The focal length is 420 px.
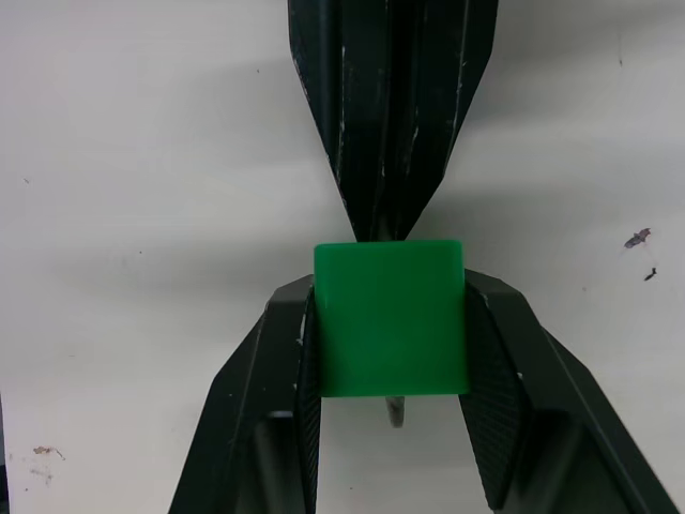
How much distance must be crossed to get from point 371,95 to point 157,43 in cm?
7.3

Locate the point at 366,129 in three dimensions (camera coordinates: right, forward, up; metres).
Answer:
(0.004, 0.075, 0.022)

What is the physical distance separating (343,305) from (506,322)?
0.094 feet

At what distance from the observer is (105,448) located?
4.12 inches

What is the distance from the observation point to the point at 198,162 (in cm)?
10.9

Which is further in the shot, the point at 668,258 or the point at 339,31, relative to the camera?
the point at 668,258

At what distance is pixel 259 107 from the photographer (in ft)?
0.358

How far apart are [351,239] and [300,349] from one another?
0.045 meters

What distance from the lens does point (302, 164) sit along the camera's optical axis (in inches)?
4.25

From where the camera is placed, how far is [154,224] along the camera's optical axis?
10.8 cm

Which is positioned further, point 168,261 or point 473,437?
point 168,261

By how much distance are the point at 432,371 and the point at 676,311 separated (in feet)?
0.243

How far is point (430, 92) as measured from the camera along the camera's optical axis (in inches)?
2.91

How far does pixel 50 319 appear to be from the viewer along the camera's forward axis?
0.351 ft

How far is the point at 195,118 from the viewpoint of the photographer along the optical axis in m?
0.109

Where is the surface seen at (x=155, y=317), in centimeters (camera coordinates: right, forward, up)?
(-4.7, 10.6, -1.6)
